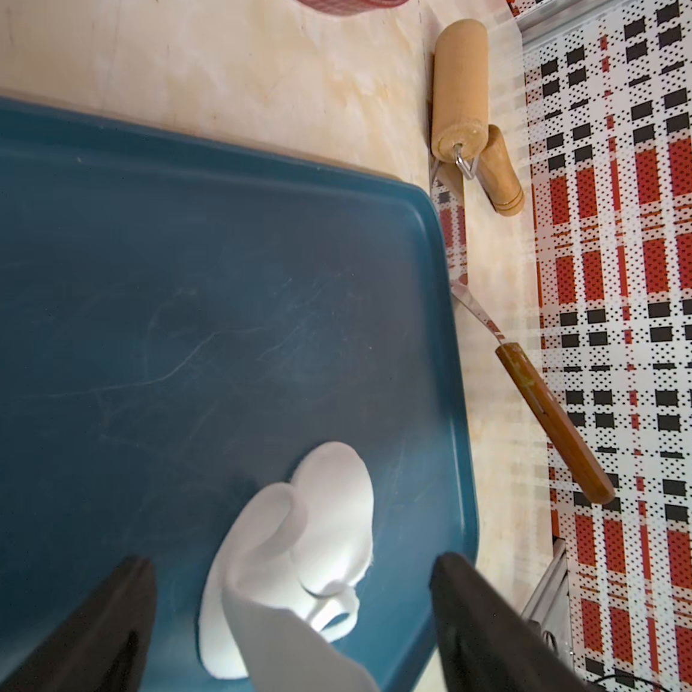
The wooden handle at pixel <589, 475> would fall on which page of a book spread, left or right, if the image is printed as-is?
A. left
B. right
B. right
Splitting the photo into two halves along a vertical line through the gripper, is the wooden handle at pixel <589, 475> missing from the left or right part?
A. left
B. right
A. left
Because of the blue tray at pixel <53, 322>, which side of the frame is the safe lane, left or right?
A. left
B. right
B. right
